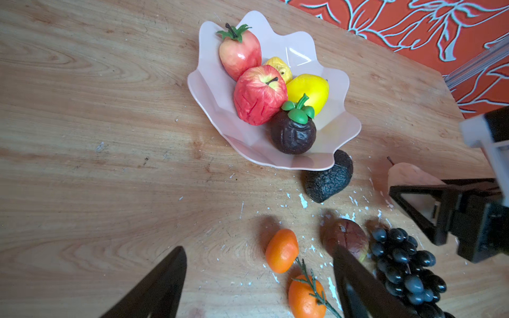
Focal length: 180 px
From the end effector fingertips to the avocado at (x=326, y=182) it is 17 centimeters.
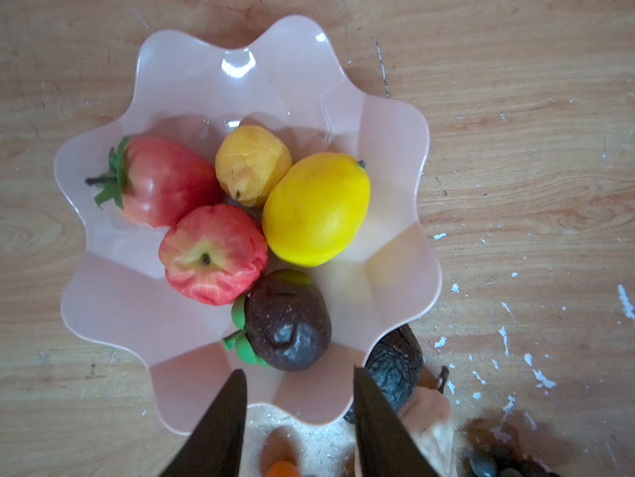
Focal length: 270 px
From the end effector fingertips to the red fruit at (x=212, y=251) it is 9 centimeters.
